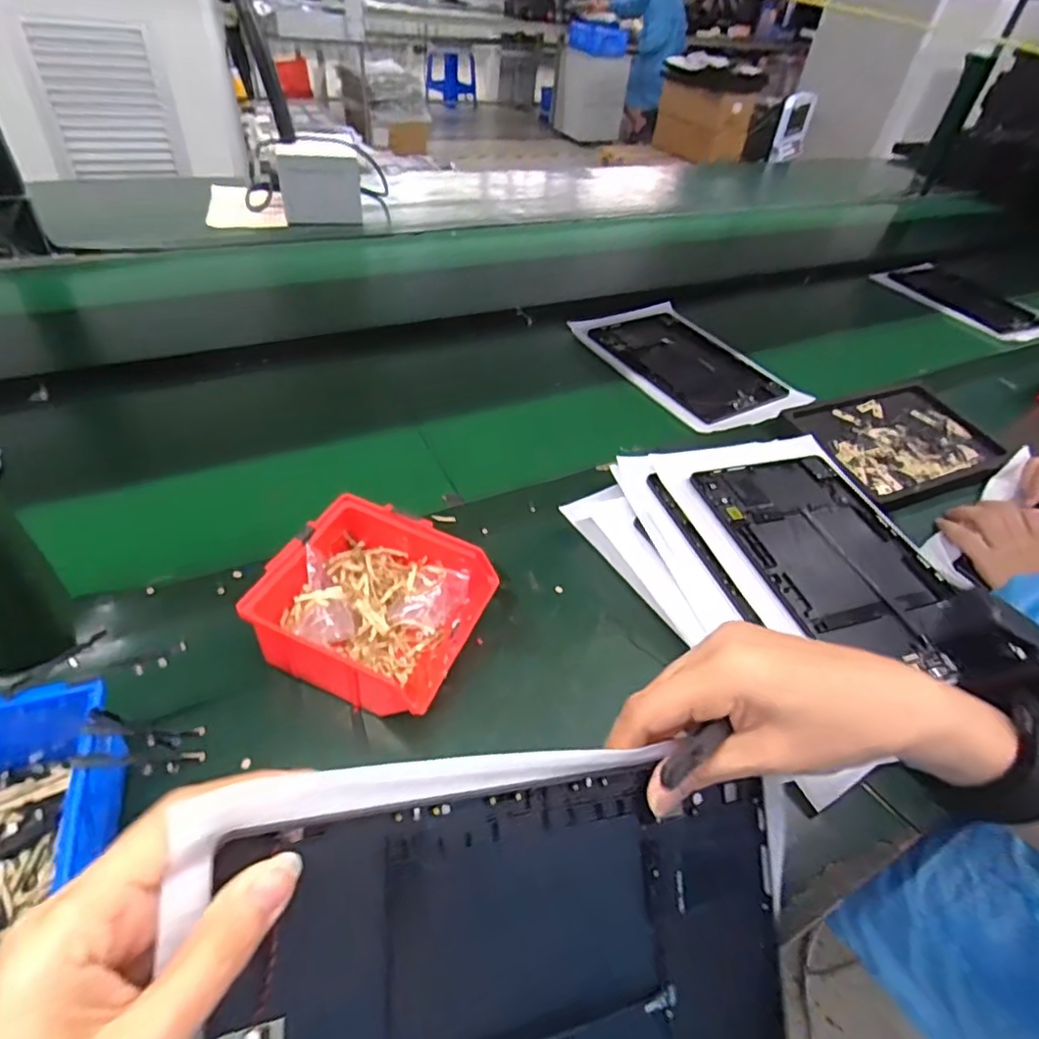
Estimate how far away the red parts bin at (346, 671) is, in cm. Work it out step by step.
Edge pixels: (268, 561), (457, 658)
True span ≈ 15.1 cm
Apparent span = √((457 − 268)² + (658 − 561)²) = 212 px
Focal length ≈ 590 px
Depth = focal length × true span / apparent span = 590 × 15.1 / 212 = 42.0 cm
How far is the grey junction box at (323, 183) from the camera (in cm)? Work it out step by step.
Edge pixels: (278, 182), (361, 182)
True span ≈ 14.0 cm
Apparent span = 361 − 278 = 83 px
Depth = focal length × true span / apparent span = 590 × 14.0 / 83 = 99.5 cm
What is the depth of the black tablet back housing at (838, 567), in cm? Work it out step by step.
Edge pixels: (735, 466), (949, 678)
True span ≈ 25.9 cm
Apparent span = √((949 − 735)² + (678 − 466)²) = 301 px
Depth = focal length × true span / apparent span = 590 × 25.9 / 301 = 50.8 cm
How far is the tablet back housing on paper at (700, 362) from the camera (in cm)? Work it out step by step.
Edge pixels: (587, 334), (788, 392)
True span ≈ 28.4 cm
Apparent span = √((788 − 587)² + (392 − 334)²) = 209 px
Depth = focal length × true span / apparent span = 590 × 28.4 / 209 = 80.2 cm
